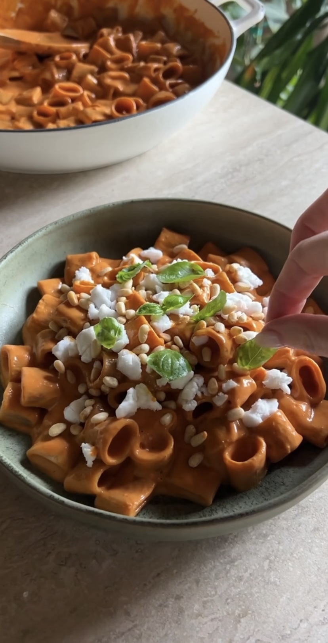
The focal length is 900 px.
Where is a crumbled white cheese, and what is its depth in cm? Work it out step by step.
Location: (137, 402)
Edges: (115, 411), (153, 395)
Size in pixels = √((153 − 115)² + (411 − 395)²) = 41 px
Physical size ≈ 2.3 cm
Distance = focal length × physical size / size in pixels = 900 × 2.3 / 41 = 50.5 cm
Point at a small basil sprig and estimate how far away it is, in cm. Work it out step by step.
Location: (165, 305)
Edges: (136, 313), (192, 296)
Size in pixels = √((192 − 136)² + (313 − 296)²) = 59 px
Physical size ≈ 3.6 cm
Distance = focal length × physical size / size in pixels = 900 × 3.6 / 59 = 54.9 cm
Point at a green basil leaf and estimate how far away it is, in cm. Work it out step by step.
Location: (180, 273)
Edges: (157, 276), (202, 269)
Size in pixels = √((202 − 157)² + (276 − 269)²) = 46 px
Physical size ≈ 2.9 cm
Distance = focal length × physical size / size in pixels = 900 × 2.9 / 46 = 56.7 cm
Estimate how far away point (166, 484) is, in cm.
51.6
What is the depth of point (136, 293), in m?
0.570
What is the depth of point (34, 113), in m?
0.737
